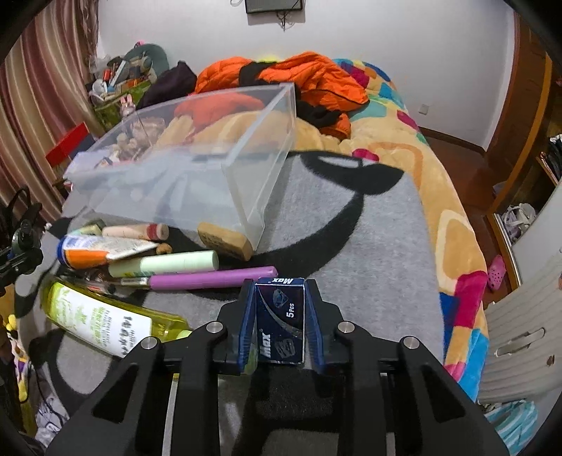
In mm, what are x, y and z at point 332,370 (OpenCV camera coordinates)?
(19, 46, 61)

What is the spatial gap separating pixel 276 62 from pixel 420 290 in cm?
79.3

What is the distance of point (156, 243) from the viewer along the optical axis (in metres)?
0.174

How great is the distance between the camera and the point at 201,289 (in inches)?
5.82

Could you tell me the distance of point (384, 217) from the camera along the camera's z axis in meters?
0.165

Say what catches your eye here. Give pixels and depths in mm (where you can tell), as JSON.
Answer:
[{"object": "cork-coloured block", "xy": [225, 242], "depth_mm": 144}, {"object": "yellow-green bottle", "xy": [102, 323], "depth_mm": 100}, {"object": "orange jacket", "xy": [316, 81], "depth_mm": 570}, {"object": "clear plastic bin", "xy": [197, 168]}, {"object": "purple stick", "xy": [214, 276], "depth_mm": 142}, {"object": "pale green tube", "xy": [165, 265], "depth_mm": 148}]

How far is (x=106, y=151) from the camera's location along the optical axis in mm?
221

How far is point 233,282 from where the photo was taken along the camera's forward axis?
14.0 centimetres

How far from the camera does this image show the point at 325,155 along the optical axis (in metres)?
0.216

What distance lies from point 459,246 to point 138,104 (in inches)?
51.11

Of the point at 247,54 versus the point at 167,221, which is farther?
the point at 247,54

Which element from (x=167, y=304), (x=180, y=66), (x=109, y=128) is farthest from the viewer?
(x=109, y=128)

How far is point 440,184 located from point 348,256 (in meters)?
0.393

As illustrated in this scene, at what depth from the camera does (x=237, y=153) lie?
11.0 cm

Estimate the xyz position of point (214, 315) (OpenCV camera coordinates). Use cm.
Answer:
(-4.3, 5.6, 13.6)

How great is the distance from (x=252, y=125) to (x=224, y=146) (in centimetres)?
15.1

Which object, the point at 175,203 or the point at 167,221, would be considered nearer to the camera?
the point at 175,203

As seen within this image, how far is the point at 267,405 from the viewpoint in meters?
0.099
